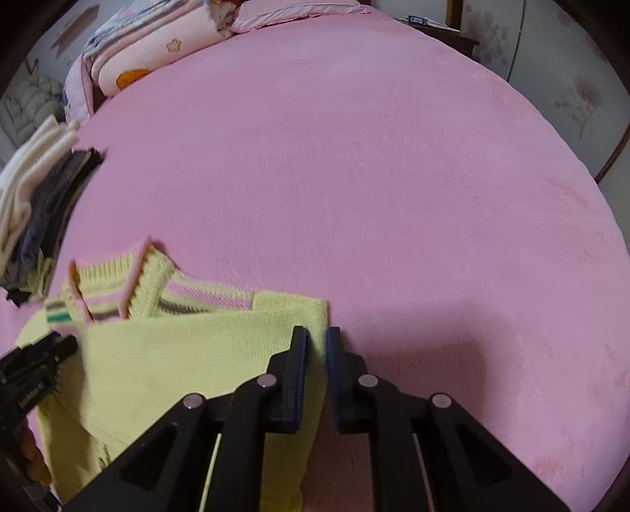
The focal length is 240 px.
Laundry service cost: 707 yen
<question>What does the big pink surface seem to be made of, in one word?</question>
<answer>Fabric</answer>
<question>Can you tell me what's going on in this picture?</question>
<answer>A black gripper is at the edge of a folded yellow knit garment lying on a pink bed, with more folded clothes and bedding nearby.</answer>
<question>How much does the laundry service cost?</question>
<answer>The laundry service costs 707 yen.</answer>
<question>Give me the depth of the pink bed at <374, 177>. Answer in cm. Number only.</question>
<answer>15.4</answer>
<question>From the sweater at <189, 354>, how far is the point at <332, 347> in cm? Number only.</question>
<answer>8.3</answer>
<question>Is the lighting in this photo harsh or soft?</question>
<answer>Fairly soft</answer>
